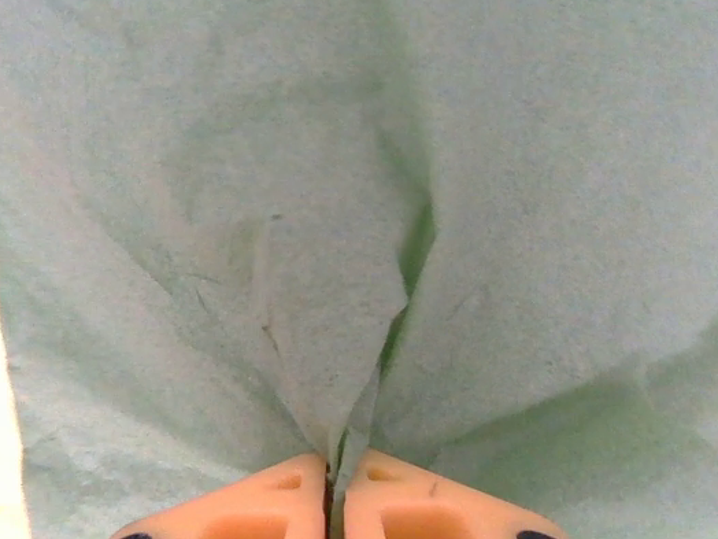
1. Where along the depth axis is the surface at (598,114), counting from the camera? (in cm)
13.5cm.
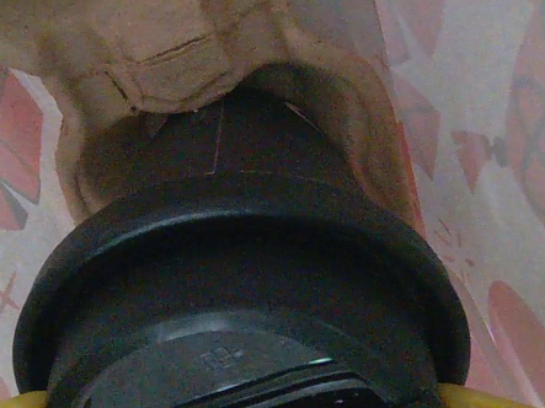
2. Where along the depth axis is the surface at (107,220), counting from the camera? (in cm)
7.6cm.
